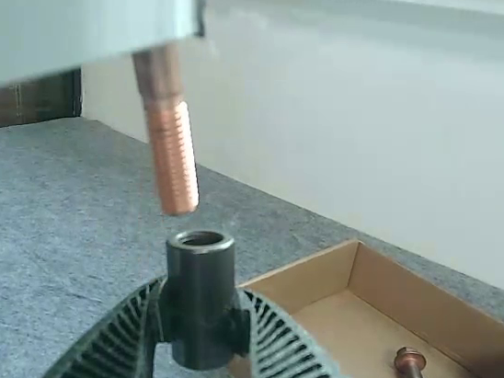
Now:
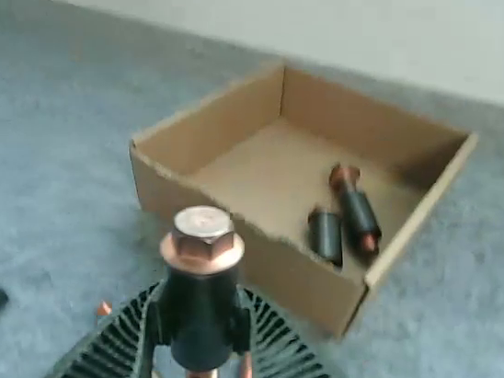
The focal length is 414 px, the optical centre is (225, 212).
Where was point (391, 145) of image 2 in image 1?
[458, 338]
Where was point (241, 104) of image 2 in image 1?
[315, 271]
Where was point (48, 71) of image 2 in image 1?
[146, 208]
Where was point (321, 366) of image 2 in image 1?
on the gripper
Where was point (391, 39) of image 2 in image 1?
[457, 234]
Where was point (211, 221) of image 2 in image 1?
moved
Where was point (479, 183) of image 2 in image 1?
out of view
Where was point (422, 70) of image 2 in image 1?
[488, 267]
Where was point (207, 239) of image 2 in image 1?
moved
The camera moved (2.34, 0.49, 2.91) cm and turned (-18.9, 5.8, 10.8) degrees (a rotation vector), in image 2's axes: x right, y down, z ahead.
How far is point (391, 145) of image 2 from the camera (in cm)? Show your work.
Match in image 1: (458, 338)
Lens distortion: small
With the camera's turn undone = (458, 338) rotated by (18.9, -5.8, -10.8) degrees = (406, 158)
Shift in x = 406 - 391 = 15 px
Pixels from centre = 406 - 225 = 181 px
Depth = (focal length * move right - pixels from centre * move ahead) / shift = (414 * 2.34 - 181 * 2.91) / 15 = (968.76 - 526.71) / 15 = 442.05 / 15 = 29.5 cm
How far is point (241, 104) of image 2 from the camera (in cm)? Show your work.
Match in image 1: (315, 271)
Lens distortion: small
With the camera's turn undone = (315, 271) rotated by (18.9, -5.8, -10.8) degrees = (269, 120)
Shift in x = 269 - 241 = 28 px
Pixels from centre = 269 - 225 = 44 px
Depth = (focal length * move right - pixels from centre * move ahead) / shift = (414 * 2.34 - 44 * 2.91) / 28 = (968.76 - 128.04) / 28 = 840.72 / 28 = 30.0 cm
